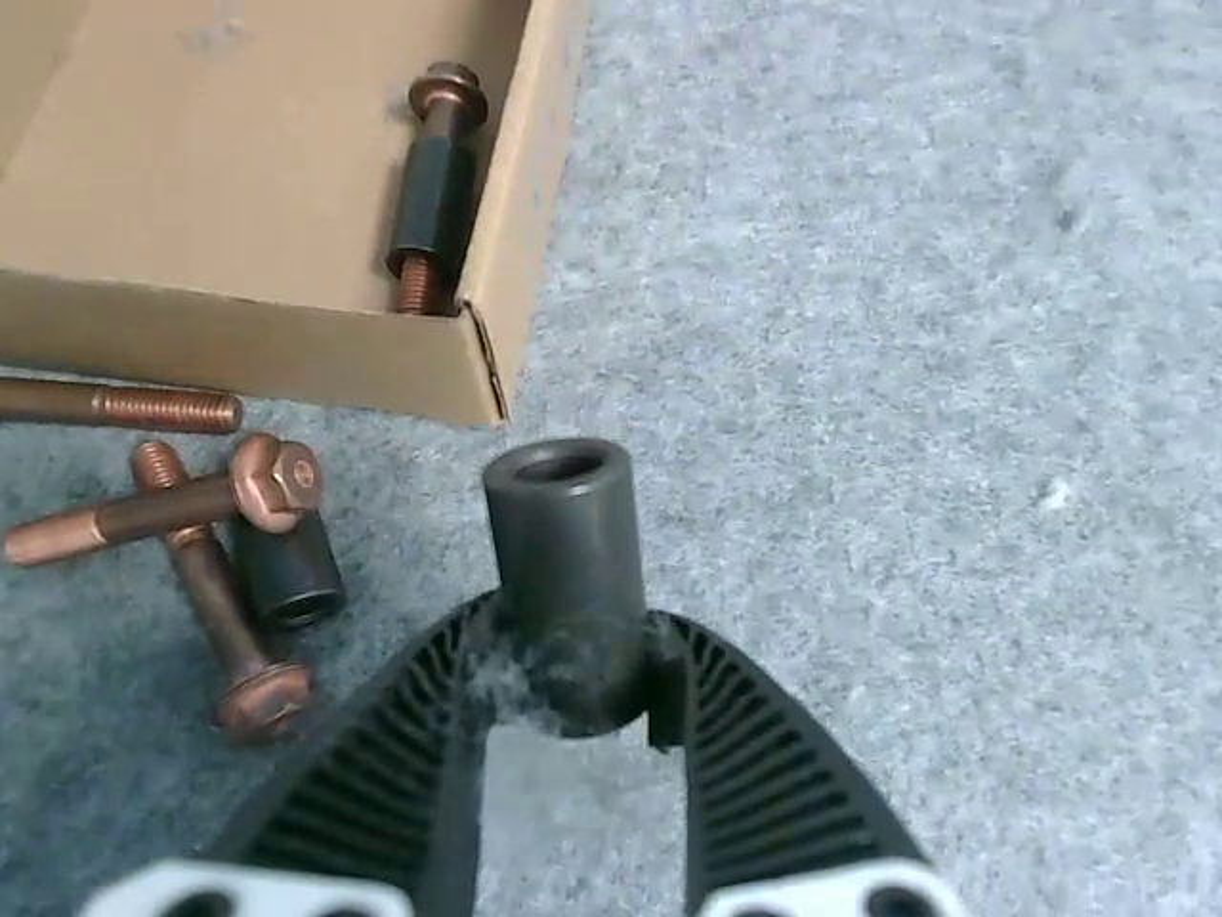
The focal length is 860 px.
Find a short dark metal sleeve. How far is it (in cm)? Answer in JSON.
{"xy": [562, 501], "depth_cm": 10.2}
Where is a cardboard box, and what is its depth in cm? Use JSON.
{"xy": [201, 167], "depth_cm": 23.2}
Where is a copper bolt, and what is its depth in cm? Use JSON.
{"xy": [270, 486], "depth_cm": 16.7}
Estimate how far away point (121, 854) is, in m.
0.169
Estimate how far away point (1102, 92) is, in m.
0.257
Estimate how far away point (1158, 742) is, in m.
0.184
